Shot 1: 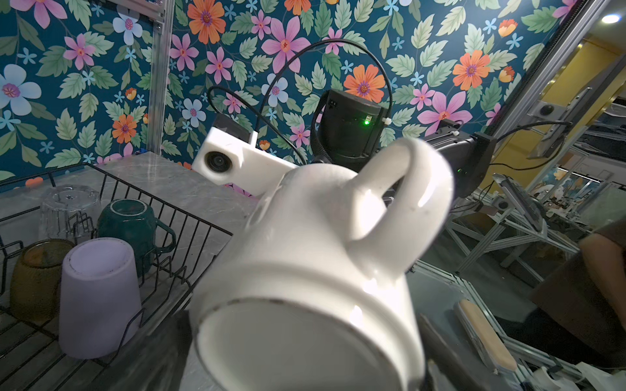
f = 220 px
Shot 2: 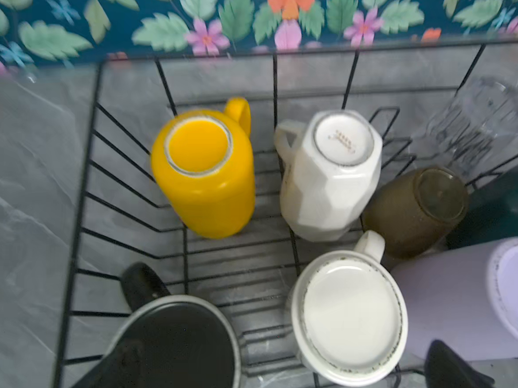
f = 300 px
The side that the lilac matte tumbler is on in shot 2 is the right.
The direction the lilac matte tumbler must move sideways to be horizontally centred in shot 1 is right.
